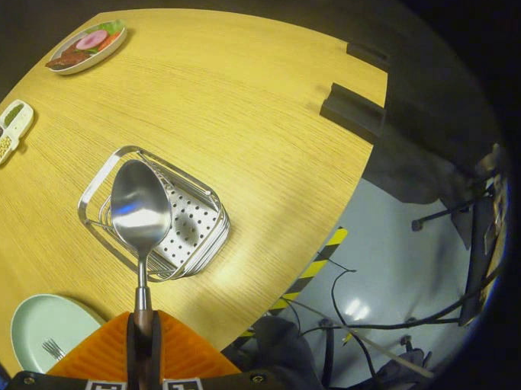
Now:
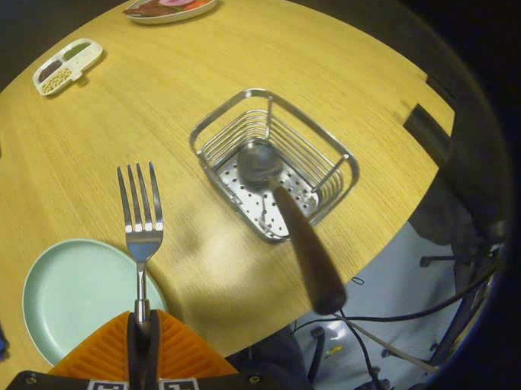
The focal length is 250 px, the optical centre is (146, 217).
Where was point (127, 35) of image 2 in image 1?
[53, 90]
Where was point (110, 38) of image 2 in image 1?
[39, 96]
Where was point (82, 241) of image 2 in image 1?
[44, 296]
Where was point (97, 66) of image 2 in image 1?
[31, 130]
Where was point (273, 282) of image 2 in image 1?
[210, 309]
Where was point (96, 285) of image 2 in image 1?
[65, 330]
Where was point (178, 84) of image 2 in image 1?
[96, 138]
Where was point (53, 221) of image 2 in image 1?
[22, 280]
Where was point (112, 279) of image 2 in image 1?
[74, 325]
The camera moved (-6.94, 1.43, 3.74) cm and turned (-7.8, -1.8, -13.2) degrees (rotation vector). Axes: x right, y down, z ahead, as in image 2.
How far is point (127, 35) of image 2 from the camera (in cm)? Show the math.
In image 1: (53, 90)
Lens distortion: too large to triangulate
Depth by eye: about 38.2 cm
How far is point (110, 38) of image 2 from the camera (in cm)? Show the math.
In image 1: (39, 96)
Lens distortion: too large to triangulate
Depth by eye: about 40.1 cm
